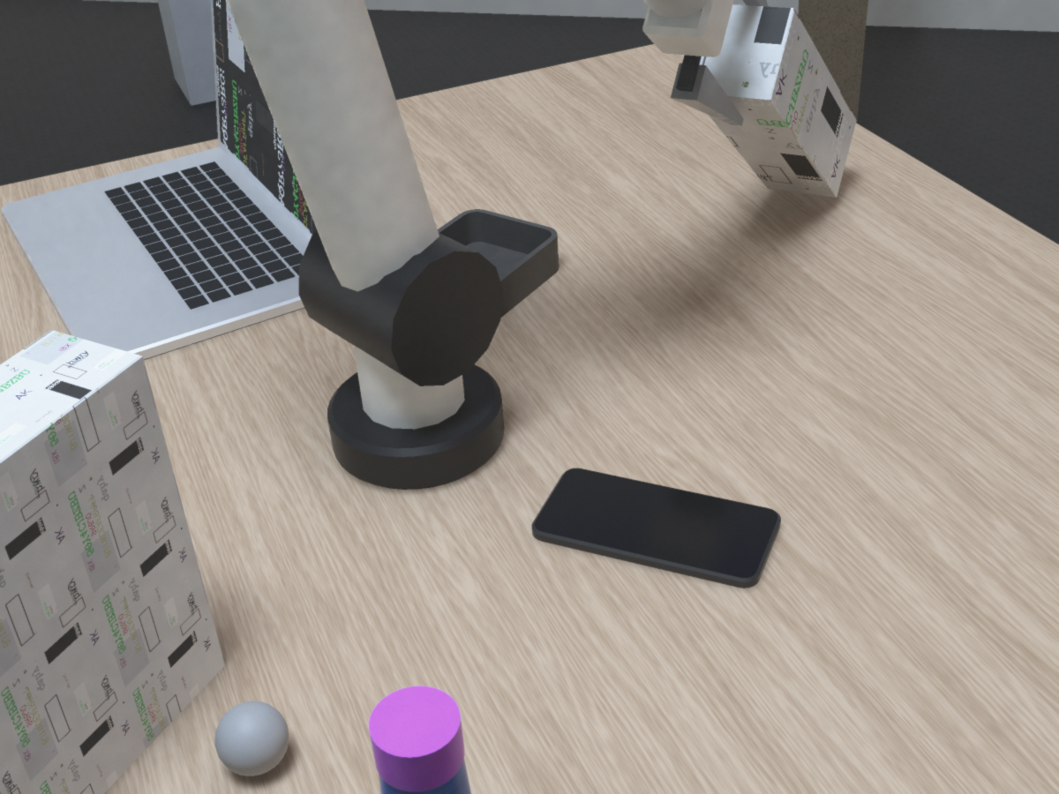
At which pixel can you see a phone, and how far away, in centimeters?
(658, 527), 84.2 centimeters

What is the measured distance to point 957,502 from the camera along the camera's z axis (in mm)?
859

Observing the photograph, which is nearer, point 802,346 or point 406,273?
point 406,273

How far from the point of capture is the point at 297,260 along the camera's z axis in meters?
1.144

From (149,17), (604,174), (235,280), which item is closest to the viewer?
(235,280)

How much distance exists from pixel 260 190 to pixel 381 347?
492 mm

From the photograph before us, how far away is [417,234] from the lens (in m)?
0.820

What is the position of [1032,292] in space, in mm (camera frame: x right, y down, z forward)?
(401, -83, 1062)

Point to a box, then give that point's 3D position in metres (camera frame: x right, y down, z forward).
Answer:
(783, 101), at (0.195, -0.227, 1.022)

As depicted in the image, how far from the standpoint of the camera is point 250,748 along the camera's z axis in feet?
2.251

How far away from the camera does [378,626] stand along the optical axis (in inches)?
31.31

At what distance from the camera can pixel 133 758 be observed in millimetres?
719

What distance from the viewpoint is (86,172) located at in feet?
4.420

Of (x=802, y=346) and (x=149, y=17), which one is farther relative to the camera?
(x=149, y=17)

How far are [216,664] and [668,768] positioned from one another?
266 mm

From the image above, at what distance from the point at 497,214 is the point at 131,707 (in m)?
0.579

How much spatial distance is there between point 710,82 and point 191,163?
593 mm

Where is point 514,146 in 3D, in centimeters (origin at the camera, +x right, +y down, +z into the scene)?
(-1.5, -25.2, 134.1)

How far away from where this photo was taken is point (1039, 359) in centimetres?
98.5
